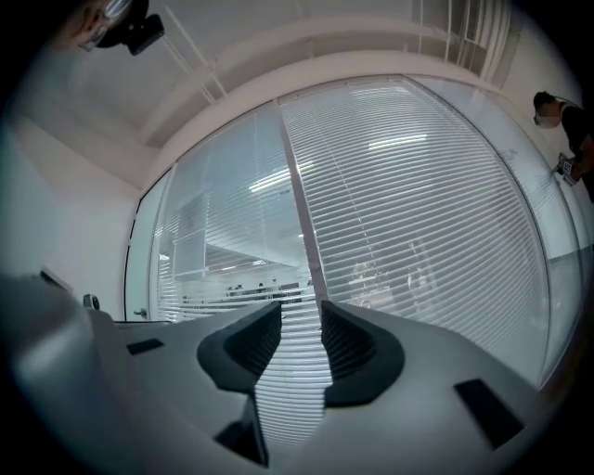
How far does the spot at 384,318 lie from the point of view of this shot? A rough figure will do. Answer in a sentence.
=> From where the picture was taken, the spot at 384,318 is about 0.07 m away.
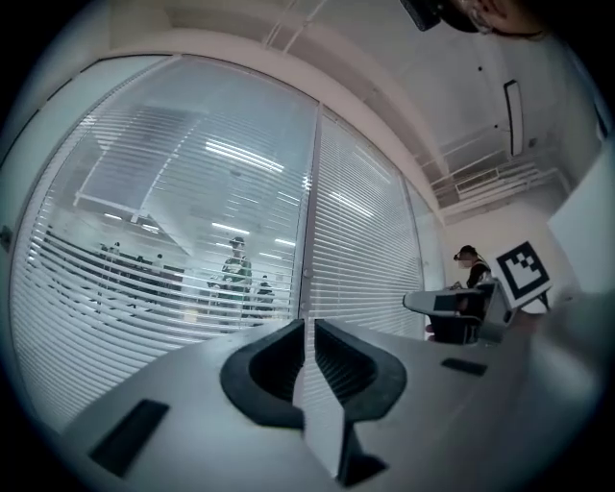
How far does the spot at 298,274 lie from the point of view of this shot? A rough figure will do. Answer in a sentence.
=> From where the picture was taken, the spot at 298,274 is about 0.42 m away.
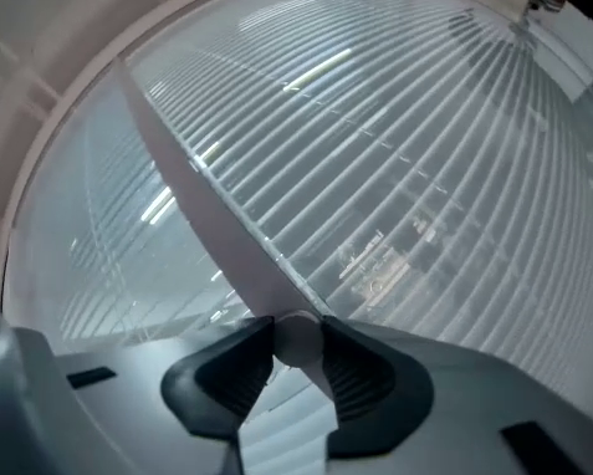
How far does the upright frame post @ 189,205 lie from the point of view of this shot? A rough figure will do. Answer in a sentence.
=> From where the picture was taken, the upright frame post @ 189,205 is about 0.14 m away.
